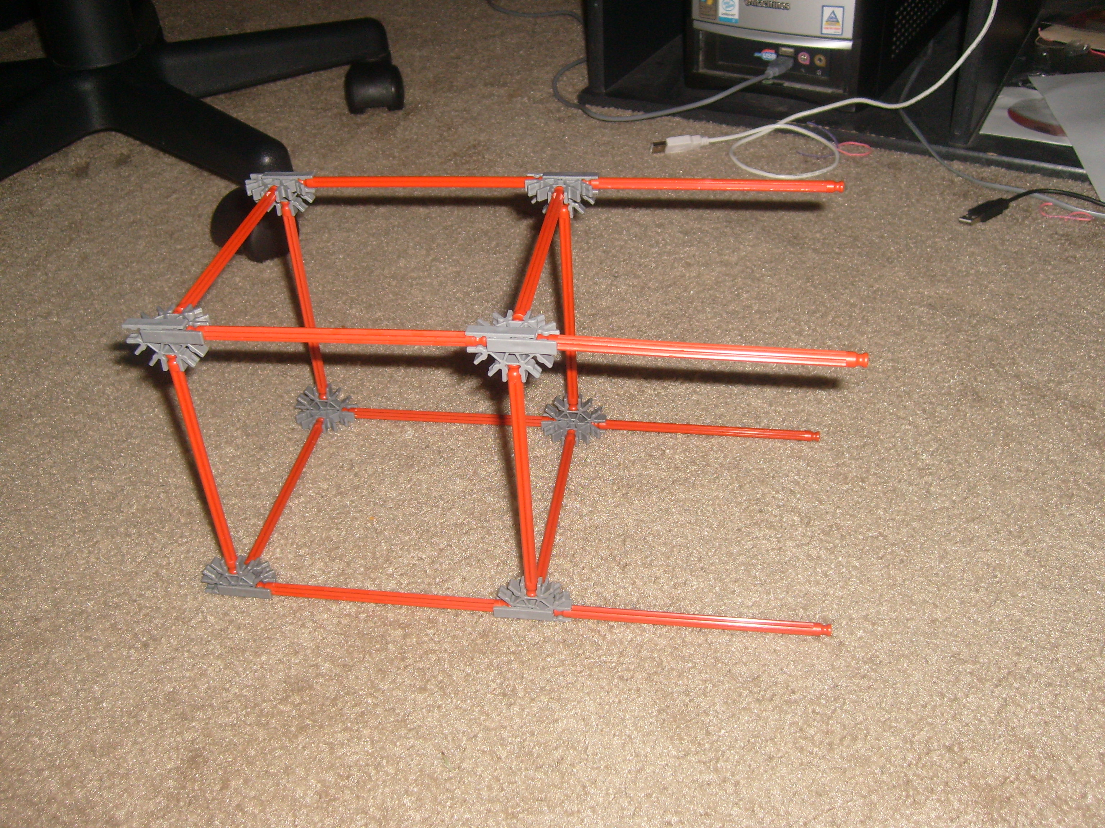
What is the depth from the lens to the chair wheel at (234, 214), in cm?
84.5
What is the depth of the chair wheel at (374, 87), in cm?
108.2
